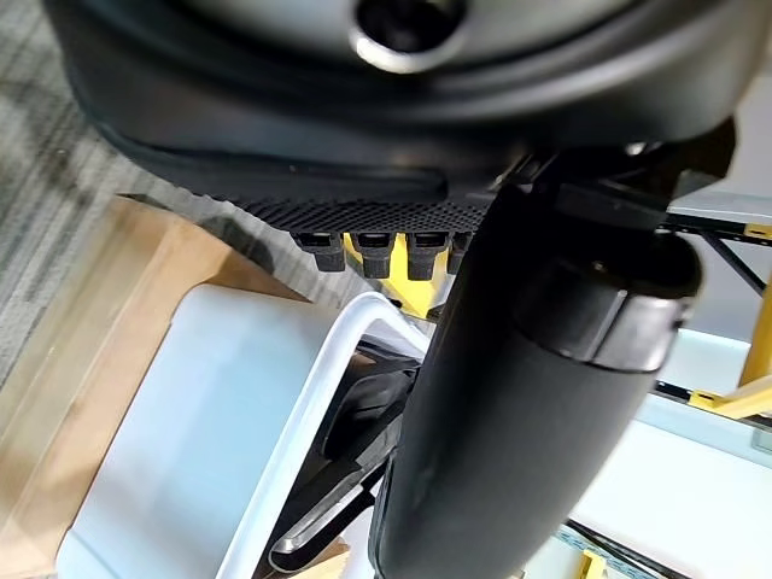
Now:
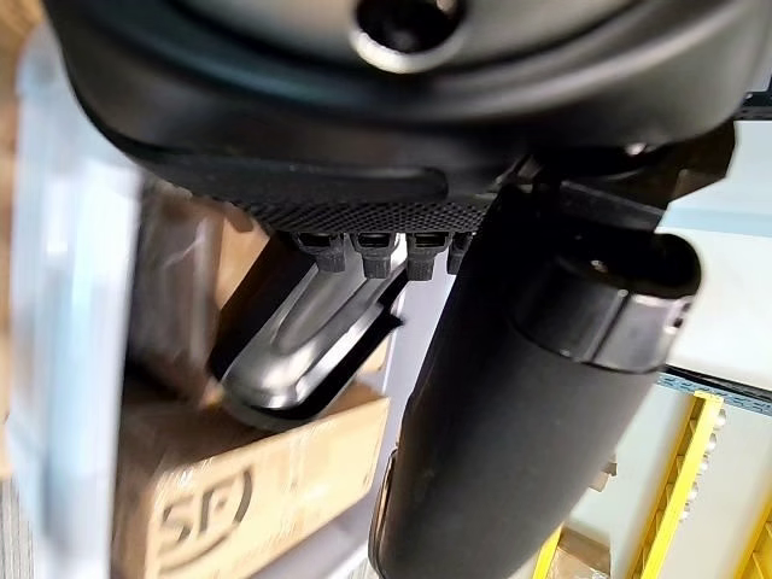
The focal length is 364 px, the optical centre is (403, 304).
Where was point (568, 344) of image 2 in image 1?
on the gripper
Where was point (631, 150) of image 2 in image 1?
on the gripper
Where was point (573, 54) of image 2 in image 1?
on the gripper
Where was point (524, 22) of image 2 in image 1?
on the gripper
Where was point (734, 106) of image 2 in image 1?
on the gripper
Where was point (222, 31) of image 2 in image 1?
on the gripper
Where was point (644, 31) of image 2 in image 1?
on the gripper
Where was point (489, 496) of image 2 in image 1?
on the gripper
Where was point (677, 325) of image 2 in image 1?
on the gripper
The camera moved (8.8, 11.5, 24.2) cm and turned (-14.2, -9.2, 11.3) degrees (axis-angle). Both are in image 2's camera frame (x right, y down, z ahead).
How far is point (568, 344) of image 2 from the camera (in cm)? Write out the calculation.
Same point in image 1: it moves with the camera, so can't triangulate
Estimated depth ≈ 6.0 cm
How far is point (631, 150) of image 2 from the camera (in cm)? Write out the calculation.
Same point in image 1: it moves with the camera, so can't triangulate
Estimated depth ≈ 5.2 cm
